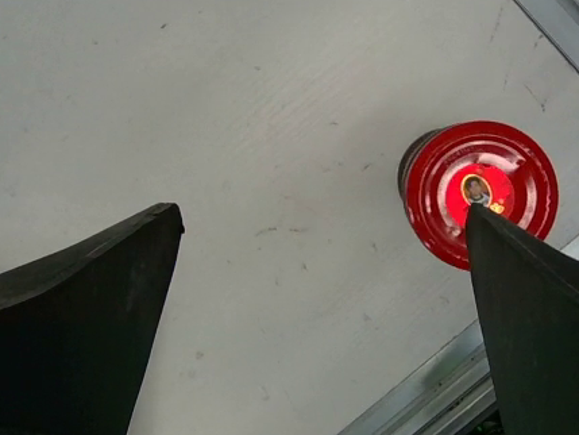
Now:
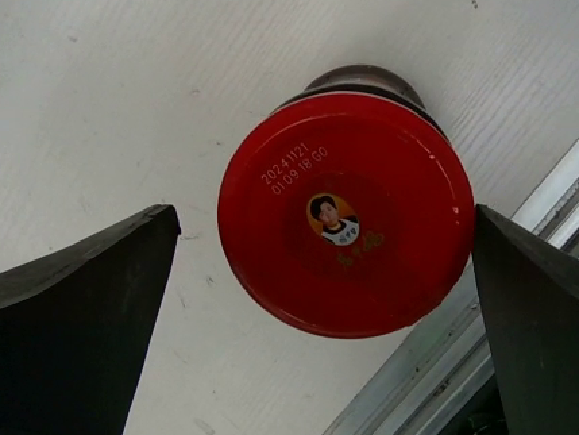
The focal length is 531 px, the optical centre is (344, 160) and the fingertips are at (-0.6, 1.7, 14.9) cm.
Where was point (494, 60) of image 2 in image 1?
[549, 148]
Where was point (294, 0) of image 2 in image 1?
[420, 77]
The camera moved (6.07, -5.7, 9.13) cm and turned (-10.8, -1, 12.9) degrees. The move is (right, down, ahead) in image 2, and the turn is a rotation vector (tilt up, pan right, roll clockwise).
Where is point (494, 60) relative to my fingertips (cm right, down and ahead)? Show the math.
In image 1: (549, 148)
Lens distortion: small
With the camera's turn undone = (549, 148) rotated by (10.8, 1, -12.9) degrees = (547, -2)
Disparity in y = -2 - 60 = -62 px
Pixels from centre = -2 - 160 = -162 px
Depth = (focal length * move down - pixels from centre * move ahead) / disparity = (531 * (-5.7) - (-162) * 9.13) / (-62) = (-3026.7 - (-1479.06)) / (-62) = -1547.64 / (-62) = 25.0 cm
Right of the camera = (x - centre x) * depth / focal length = (494 - 344) * 25.0 / 531 = 7.1 cm
Down from the camera = (y - centre y) * depth / focal length = (60 - 160) * 25.0 / 531 = -4.7 cm
Offset = (right, down, depth) - fingertips = (7.1, -4.7, 25.0) - (-0.6, 1.7, 14.9) = (7.7, -6.4, 10.1) cm
Would the fingertips close on that exact spot? no
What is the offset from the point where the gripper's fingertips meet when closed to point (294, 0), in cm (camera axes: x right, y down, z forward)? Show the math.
In image 1: (420, 77)
Lens distortion: small
With the camera's turn undone = (420, 77) rotated by (10.8, 1, -12.9) degrees = (400, -47)
Disparity in x = 400 - 294 = 106 px
Pixels from centre = 400 - 344 = 56 px
Depth = (focal length * move right - pixels from centre * move ahead) / disparity = (531 * 6.07 - 56 * 9.13) / 106 = (3223.17 - 511.28) / 106 = 2711.89 / 106 = 25.6 cm
Right of the camera = (x - centre x) * depth / focal length = (294 - 344) * 25.6 / 531 = -2.4 cm
Down from the camera = (y - centre y) * depth / focal length = (0 - 160) * 25.6 / 531 = -7.7 cm
Offset = (right, down, depth) - fingertips = (-2.4, -7.7, 25.6) - (-0.6, 1.7, 14.9) = (-1.8, -9.4, 10.7) cm
Would the fingertips close on that exact spot? no
